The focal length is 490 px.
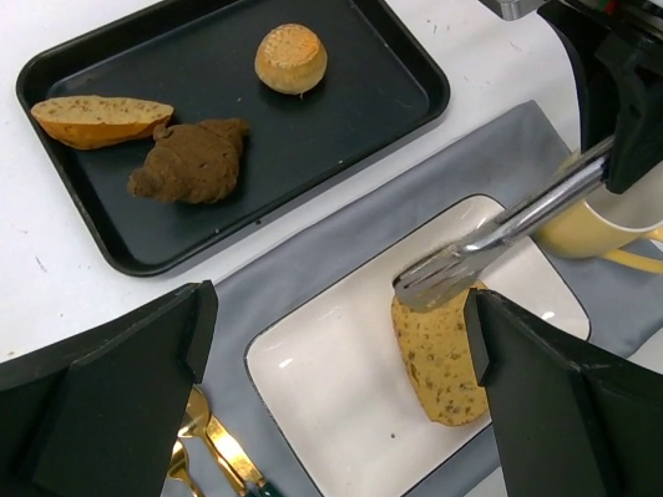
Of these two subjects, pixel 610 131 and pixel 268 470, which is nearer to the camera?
pixel 610 131

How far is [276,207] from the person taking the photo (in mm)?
421

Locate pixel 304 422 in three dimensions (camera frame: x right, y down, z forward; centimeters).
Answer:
(-1.9, 12.9, 36.4)

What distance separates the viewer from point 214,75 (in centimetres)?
46.9

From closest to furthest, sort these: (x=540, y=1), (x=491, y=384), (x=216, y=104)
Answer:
(x=491, y=384), (x=540, y=1), (x=216, y=104)

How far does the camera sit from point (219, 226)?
42.4cm

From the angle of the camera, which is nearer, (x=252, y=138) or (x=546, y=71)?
(x=252, y=138)

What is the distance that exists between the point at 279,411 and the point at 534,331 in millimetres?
286

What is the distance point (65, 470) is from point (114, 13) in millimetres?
513

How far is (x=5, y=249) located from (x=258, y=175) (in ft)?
0.703

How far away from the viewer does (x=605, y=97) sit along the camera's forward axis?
0.274 m

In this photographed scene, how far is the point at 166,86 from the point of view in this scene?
1.517 ft

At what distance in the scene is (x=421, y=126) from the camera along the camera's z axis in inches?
17.79

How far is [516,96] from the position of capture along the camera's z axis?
0.479 metres

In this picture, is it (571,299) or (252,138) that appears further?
(252,138)

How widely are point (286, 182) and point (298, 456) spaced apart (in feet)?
0.740

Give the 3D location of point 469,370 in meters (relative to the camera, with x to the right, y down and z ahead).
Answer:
(0.101, 0.090, 0.355)

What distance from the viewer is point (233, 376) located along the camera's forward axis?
38.1cm

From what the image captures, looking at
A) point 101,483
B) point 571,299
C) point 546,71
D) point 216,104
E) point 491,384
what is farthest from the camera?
point 546,71

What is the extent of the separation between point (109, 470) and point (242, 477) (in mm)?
295

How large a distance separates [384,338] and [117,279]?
222mm

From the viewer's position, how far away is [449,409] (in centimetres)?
35.0

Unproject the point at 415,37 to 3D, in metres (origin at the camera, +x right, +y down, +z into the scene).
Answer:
(0.082, -0.204, 0.466)
